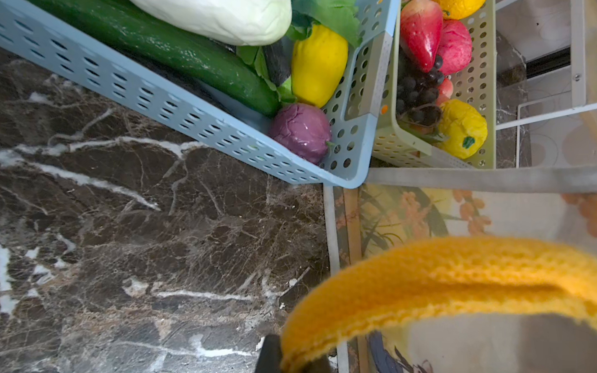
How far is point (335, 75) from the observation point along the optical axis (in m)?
0.264

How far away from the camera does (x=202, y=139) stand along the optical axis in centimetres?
22.8

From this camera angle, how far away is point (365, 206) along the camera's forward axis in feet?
0.956

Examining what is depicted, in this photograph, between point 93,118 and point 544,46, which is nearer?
point 93,118

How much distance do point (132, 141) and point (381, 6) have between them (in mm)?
252

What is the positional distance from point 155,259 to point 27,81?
0.138 m

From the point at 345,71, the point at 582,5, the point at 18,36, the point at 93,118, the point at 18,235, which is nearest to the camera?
the point at 18,36

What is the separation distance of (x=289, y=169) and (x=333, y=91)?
95 millimetres

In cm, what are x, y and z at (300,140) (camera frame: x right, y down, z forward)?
(0.1, -3.6, 23.3)

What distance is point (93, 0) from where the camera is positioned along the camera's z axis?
0.151 meters

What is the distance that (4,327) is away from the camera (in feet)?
0.531

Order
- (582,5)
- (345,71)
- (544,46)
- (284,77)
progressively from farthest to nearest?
(544,46), (582,5), (345,71), (284,77)

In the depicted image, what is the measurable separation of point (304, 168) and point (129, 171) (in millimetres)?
131

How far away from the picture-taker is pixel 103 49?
129 millimetres

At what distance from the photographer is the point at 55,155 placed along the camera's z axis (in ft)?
0.600

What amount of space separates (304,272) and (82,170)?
206mm

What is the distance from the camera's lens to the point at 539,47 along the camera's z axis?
0.698 meters

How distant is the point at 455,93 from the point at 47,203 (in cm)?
48.5

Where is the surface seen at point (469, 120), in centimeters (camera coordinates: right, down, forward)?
(20.4, -7.3, 34.4)

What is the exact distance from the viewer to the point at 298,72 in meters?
0.261

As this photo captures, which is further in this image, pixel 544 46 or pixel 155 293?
pixel 544 46

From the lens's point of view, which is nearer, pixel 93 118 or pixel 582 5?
pixel 93 118

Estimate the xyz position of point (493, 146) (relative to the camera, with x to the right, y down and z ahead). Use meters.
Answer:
(0.252, -0.048, 0.371)
